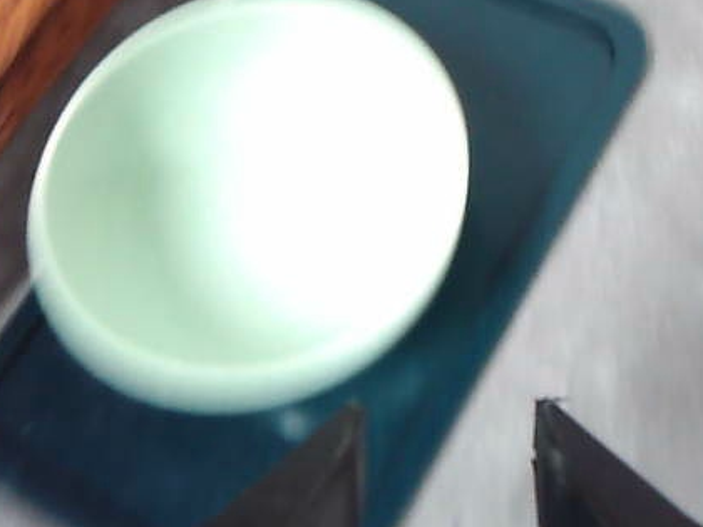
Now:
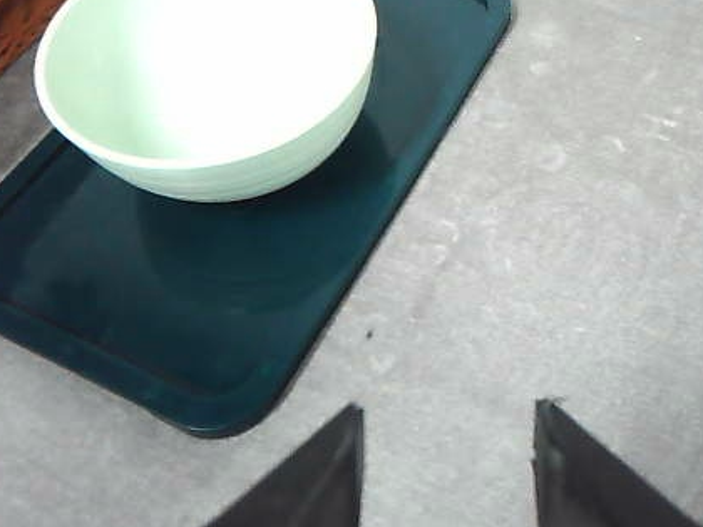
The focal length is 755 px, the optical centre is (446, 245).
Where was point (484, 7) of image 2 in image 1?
[609, 52]
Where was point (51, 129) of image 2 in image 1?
hidden
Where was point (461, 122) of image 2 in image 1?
[573, 230]
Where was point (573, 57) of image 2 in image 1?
out of view
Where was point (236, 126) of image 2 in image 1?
[291, 234]
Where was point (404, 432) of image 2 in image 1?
out of view
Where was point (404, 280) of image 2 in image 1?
[498, 466]
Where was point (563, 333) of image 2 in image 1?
out of view
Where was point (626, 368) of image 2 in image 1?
out of view
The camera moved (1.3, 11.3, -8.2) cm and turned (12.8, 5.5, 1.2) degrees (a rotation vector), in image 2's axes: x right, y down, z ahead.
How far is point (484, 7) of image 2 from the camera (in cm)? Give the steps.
Match in image 1: (609, 52)
Lens distortion: small
Without the rotation = (609, 52) rotated by (-12.8, -5.5, -1.2) degrees = (528, 224)
Shift in y = 224 - 7 = 217 px
Pixels from centre = 224 - 245 = -21 px
Depth = (focal length * move down - pixels from centre * move ahead) / shift = (755 * 11.3 - (-21) * (-8.2)) / 217 = (8531.5 - 172.2) / 217 = 8359.3 / 217 = 38.5 cm
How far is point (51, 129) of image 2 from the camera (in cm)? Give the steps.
Match in image 1: hidden, so can't triangulate
Depth by eye ~ 35.4 cm
